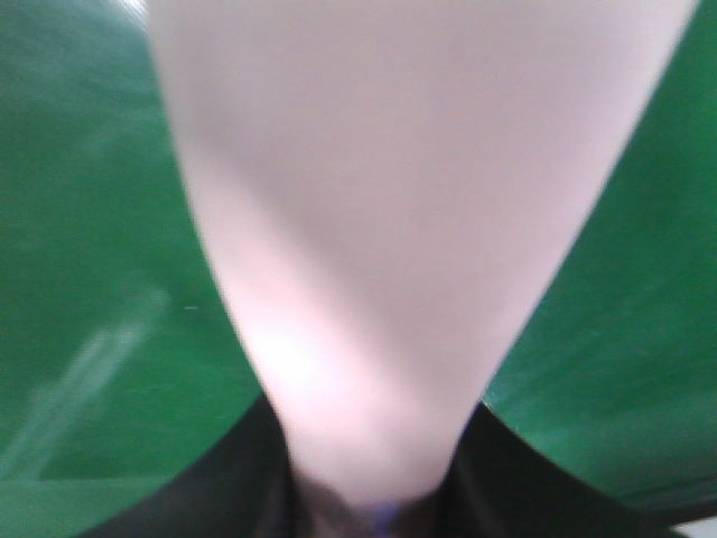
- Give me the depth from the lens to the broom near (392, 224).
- approx. 7.8 cm
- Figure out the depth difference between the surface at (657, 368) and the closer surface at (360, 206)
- approx. 9.9 cm
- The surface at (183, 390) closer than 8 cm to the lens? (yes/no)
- no
